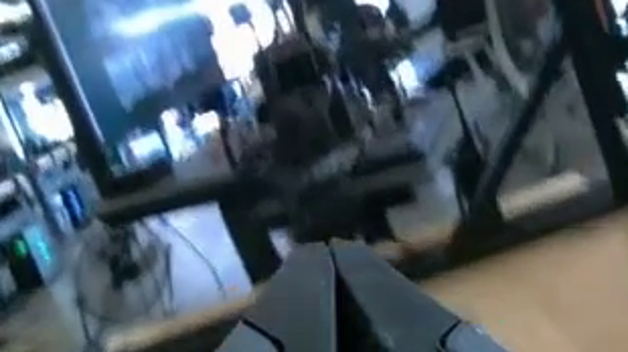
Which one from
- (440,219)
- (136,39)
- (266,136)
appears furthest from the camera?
(136,39)

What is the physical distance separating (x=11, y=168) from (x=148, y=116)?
3860 millimetres

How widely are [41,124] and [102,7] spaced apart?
3864 millimetres

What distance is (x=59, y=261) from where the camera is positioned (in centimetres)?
475.3

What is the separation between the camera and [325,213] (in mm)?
824

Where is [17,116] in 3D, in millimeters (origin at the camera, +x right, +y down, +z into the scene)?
(-2291, -461, 4871)

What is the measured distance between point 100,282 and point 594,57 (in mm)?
3241

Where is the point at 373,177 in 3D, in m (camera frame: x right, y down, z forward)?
(0.096, 0.000, 1.093)

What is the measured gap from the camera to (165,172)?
139.6cm

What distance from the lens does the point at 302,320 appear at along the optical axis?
77 mm

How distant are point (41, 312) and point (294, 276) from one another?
14.739 ft

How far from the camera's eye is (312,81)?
672 millimetres

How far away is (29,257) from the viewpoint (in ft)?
14.932

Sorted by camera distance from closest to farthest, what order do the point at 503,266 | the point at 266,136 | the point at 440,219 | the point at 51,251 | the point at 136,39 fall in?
the point at 266,136
the point at 503,266
the point at 440,219
the point at 136,39
the point at 51,251

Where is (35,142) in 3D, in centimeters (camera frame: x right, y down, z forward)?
(-214.6, -25.7, 488.3)

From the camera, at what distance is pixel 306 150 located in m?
0.639

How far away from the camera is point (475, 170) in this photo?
0.906 meters

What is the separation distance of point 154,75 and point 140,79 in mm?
68

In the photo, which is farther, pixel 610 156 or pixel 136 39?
pixel 136 39

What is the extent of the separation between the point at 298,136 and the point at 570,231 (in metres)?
0.390

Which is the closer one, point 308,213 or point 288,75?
point 288,75

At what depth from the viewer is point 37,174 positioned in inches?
189.64
